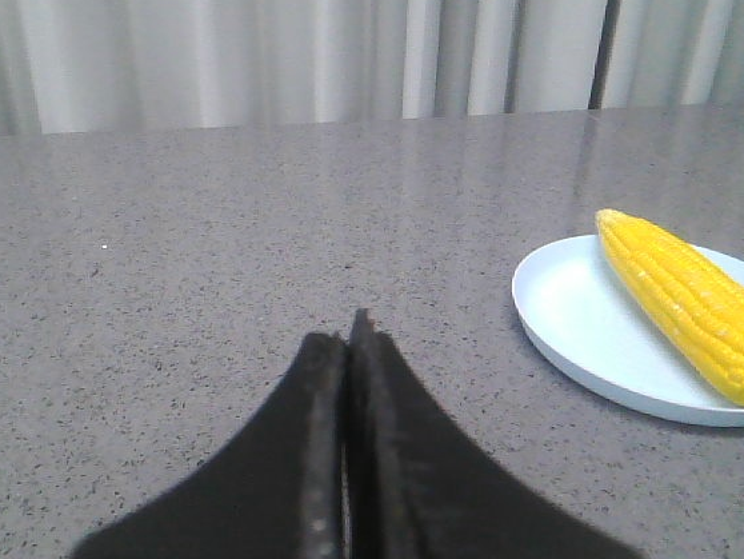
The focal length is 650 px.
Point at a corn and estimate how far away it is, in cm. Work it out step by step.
Position in the image: (710, 314)
Edges: (662, 332), (723, 272)
Size in the image = √((723 - 662)² + (332 - 272)²) = 86 px
True size ≈ 5.1 cm
Distance = focal length × true size / size in the image = 650 × 5.1 / 86 = 38.5 cm
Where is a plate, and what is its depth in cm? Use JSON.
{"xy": [582, 319], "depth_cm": 41.6}
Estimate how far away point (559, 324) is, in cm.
41.0
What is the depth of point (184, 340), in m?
0.398
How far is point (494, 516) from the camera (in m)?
0.066
